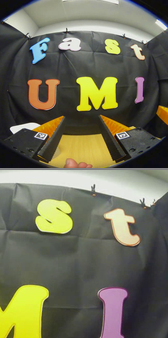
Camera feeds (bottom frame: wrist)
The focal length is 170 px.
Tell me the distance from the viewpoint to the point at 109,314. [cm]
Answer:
68.7 cm
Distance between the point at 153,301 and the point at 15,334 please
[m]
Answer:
0.709 m
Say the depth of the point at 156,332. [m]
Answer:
0.734 m
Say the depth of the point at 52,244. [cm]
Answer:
78.3 cm
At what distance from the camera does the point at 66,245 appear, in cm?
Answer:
80.9 cm
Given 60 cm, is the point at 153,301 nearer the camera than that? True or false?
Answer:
False
